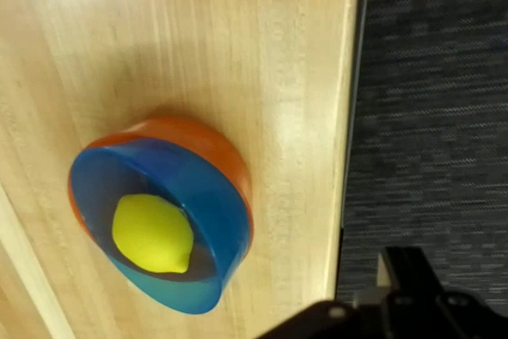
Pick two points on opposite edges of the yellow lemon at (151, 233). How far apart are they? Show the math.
True size ≈ 5.2 cm
Opposite edges: (111, 224), (193, 243)
Apparent size = √((193 - 111)² + (243 - 224)²) = 84 px
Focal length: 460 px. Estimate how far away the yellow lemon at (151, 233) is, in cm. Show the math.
Depth = focal length · true size / apparent size = 460 · 5.2 / 84 = 28.5 cm
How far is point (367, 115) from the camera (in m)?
1.396
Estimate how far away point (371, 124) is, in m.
1.414
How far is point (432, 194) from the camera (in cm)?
154.7
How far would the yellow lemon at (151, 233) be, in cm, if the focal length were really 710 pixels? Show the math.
Depth = focal length · true size / apparent size = 710 · 5.2 / 84 = 44.0 cm
